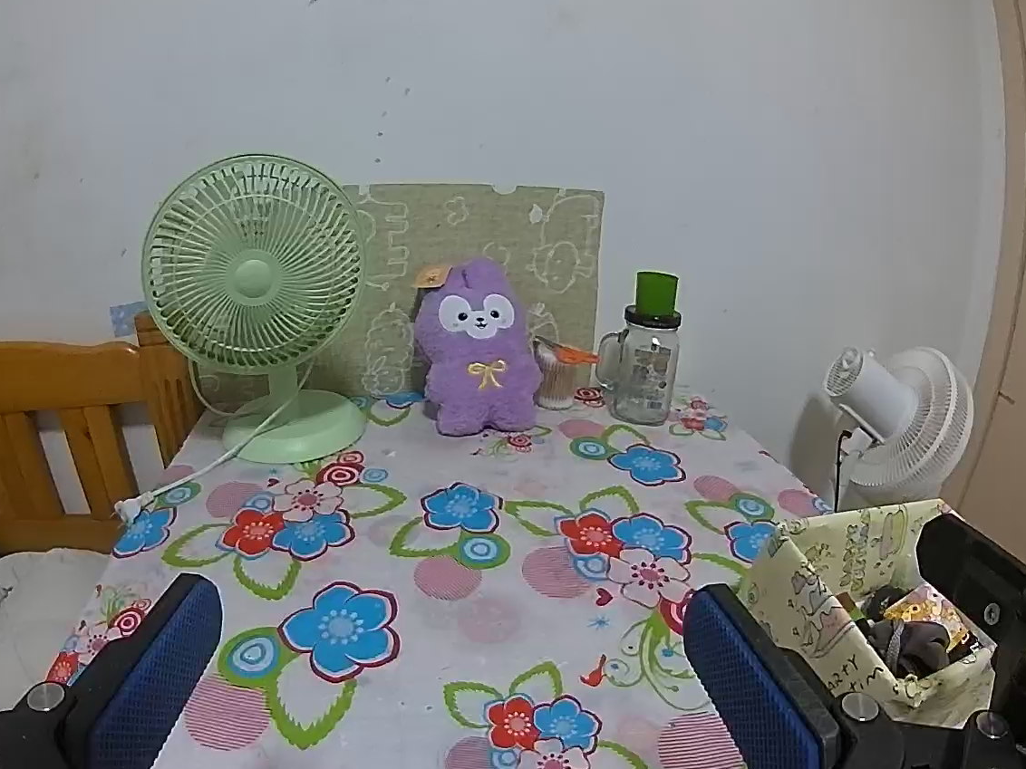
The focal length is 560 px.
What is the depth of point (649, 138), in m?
0.666
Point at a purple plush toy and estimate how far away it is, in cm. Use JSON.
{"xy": [486, 378], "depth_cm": 63.4}
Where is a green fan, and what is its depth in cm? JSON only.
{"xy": [254, 246], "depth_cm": 45.8}
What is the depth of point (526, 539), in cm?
46.7
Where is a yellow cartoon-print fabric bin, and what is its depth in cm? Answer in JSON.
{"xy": [853, 553], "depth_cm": 31.8}
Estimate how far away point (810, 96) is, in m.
0.648
